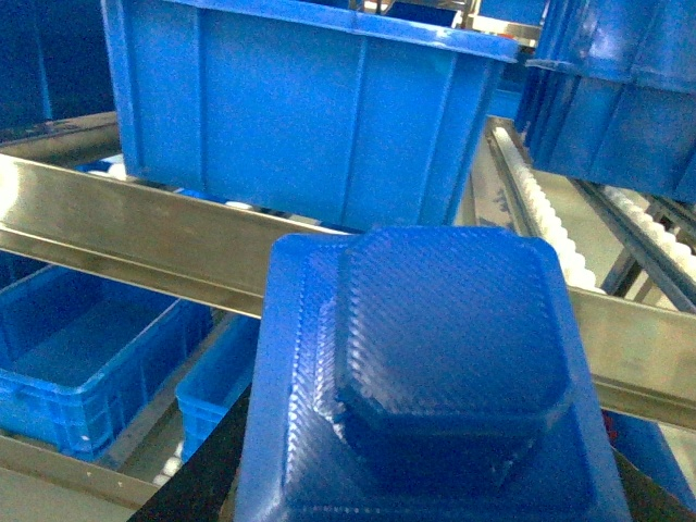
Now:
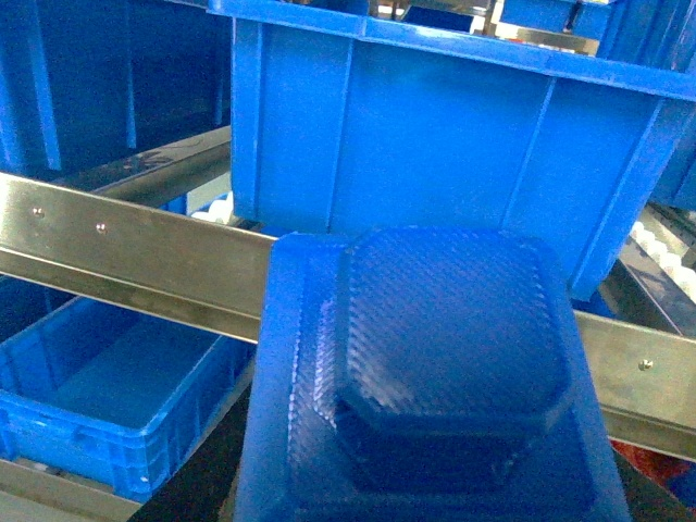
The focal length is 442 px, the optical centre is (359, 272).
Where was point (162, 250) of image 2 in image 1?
[51, 202]
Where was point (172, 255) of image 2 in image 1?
[59, 205]
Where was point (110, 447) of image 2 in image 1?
[49, 405]
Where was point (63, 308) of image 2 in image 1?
[19, 283]
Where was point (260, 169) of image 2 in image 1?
[140, 129]
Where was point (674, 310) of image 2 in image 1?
hidden
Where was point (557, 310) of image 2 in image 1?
on the gripper
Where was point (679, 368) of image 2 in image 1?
hidden
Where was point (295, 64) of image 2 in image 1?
[154, 31]
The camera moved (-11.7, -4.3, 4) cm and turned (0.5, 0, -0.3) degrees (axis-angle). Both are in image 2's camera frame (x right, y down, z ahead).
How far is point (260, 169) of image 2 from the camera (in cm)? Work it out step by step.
Same point in image 1: (140, 129)
Lens distortion: small
Without the rotation = (140, 129) rotated by (-0.5, 0, 0.3) degrees = (141, 132)
Parallax in x = 141 − 260 = -119 px
Pixels from centre = 141 − 359 = -218 px
Depth = (focal length × move right − pixels from centre × move ahead) ÷ parallax = (442 × (-11.7) − (-218) × 4) ÷ (-119) = (-5171.4 − (-872)) ÷ (-119) = -4299.4 ÷ (-119) = 36.1 cm
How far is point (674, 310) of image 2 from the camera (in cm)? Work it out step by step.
Same point in image 1: hidden, so can't triangulate
Depth ≈ 31.8 cm
